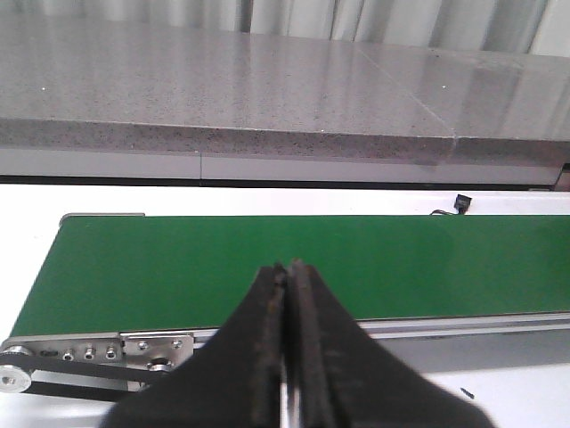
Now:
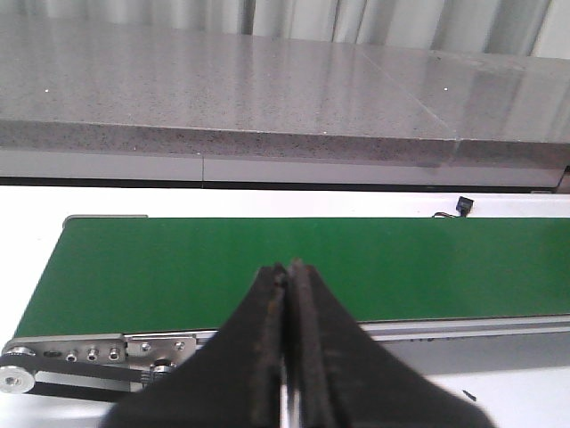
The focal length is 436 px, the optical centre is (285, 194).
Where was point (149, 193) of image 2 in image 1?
[146, 191]
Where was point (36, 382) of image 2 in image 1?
[32, 382]
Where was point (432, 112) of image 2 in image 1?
[430, 110]
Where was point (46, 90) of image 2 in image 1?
[43, 88]
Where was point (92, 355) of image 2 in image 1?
[89, 354]
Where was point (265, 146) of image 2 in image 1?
[263, 144]
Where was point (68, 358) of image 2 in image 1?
[64, 357]
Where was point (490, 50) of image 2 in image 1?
[488, 48]
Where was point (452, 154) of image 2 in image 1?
[450, 152]
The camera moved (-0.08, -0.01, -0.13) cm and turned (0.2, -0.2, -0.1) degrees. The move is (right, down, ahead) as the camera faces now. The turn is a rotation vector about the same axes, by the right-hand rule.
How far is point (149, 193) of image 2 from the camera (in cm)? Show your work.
Match in image 1: (146, 191)
Lens distortion: small
Without the rotation = (146, 191) rotated by (-0.2, 0.2, 0.1) degrees = (148, 192)
Disparity in x = 148 - 149 = -1 px, too small to triangulate
Depth ≈ 61.9 cm
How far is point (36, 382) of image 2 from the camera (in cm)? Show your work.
Match in image 1: (32, 382)
Lens distortion: small
Without the rotation = (32, 382) rotated by (-0.2, 0.2, 0.1) degrees = (33, 383)
Disparity in x = 33 - 36 = -3 px, too small to triangulate
Depth ≈ 30.6 cm
